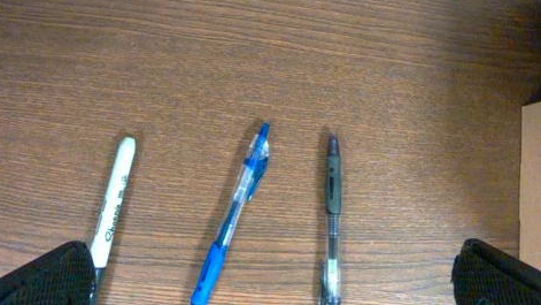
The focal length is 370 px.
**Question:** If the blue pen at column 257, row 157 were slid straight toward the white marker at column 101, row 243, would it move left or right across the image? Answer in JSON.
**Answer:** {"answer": "left"}

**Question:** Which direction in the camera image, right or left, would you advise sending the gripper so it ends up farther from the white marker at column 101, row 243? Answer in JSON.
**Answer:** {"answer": "right"}

